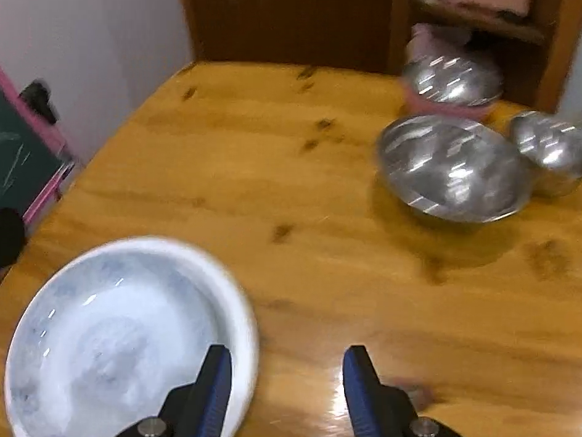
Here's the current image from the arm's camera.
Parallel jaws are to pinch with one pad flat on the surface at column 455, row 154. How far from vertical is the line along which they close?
43°.

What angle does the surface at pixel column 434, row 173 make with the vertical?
63°.

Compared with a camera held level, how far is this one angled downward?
48°.

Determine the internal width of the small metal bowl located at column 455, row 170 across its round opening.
138 mm.

